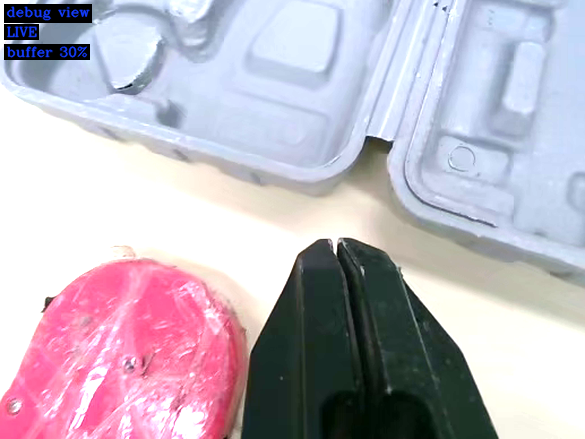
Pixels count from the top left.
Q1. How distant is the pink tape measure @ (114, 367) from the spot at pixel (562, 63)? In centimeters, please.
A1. Around 15.6 centimetres

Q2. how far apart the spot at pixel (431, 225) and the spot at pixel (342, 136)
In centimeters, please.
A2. Around 3.8 centimetres

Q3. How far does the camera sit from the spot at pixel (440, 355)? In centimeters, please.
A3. Around 6.4 centimetres

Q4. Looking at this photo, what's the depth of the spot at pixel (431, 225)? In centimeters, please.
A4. Around 11.8 centimetres

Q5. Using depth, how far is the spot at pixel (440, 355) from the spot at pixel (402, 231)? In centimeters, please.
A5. Around 7.0 centimetres

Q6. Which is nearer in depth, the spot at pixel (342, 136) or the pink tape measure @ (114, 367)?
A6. The pink tape measure @ (114, 367)

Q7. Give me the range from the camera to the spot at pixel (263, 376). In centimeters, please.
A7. Around 6.1 centimetres

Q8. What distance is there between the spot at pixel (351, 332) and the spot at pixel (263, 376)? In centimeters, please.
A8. Around 1.4 centimetres

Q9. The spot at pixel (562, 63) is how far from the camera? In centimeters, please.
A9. Around 13.4 centimetres

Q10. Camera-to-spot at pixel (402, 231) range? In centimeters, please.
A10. Around 13.1 centimetres

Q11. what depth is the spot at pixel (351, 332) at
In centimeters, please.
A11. Around 6.5 centimetres

